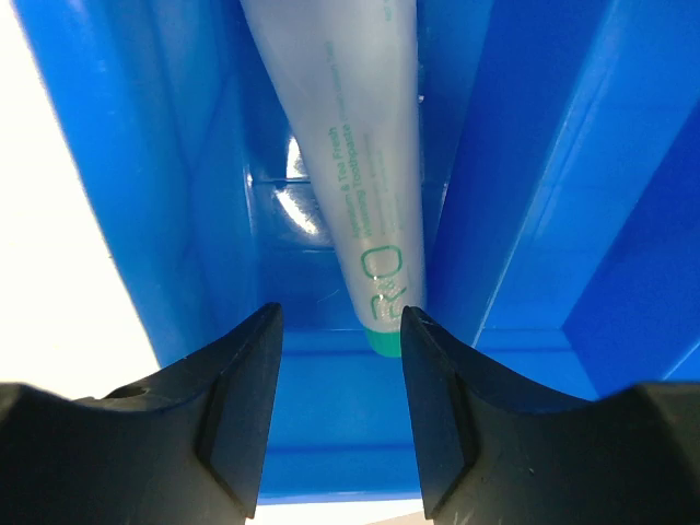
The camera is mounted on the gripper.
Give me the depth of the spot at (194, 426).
About 0.064 m
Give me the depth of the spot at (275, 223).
About 0.178 m
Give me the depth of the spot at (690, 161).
About 0.157 m
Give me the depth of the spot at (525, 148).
About 0.112 m
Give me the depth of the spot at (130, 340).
About 0.230 m
